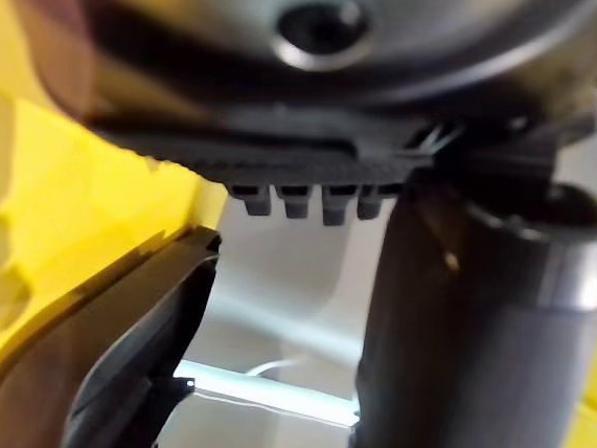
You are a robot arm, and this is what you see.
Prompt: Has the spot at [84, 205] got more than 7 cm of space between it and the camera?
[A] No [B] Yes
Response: B

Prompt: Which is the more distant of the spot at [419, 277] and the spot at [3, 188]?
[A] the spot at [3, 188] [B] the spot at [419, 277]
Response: A

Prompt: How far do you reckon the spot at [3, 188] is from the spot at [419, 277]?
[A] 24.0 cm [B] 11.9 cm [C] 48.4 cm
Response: B

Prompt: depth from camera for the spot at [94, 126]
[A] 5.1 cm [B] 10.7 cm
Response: A

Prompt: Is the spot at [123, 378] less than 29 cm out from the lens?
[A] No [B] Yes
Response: B

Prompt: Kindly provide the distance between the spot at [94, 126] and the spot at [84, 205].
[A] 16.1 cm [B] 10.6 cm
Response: B

